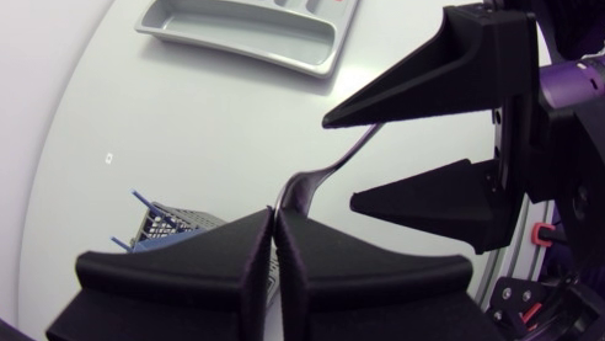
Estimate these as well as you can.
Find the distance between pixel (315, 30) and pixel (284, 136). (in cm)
Around 16.7 cm, point to point.
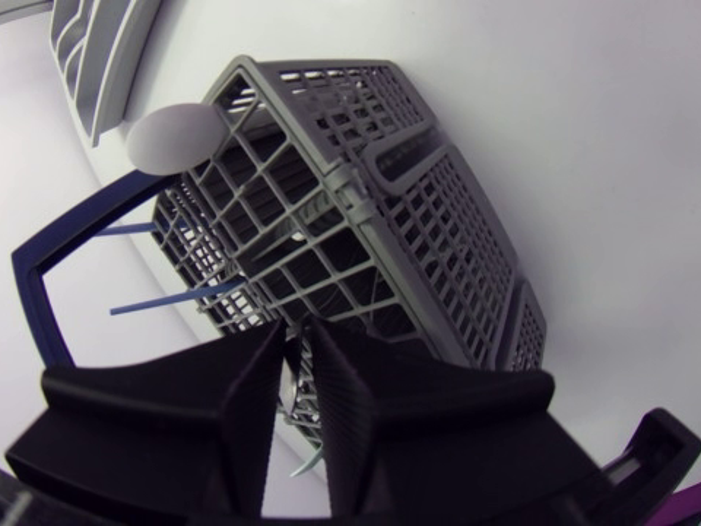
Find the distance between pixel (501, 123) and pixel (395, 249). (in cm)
Around 12.0 cm, point to point.
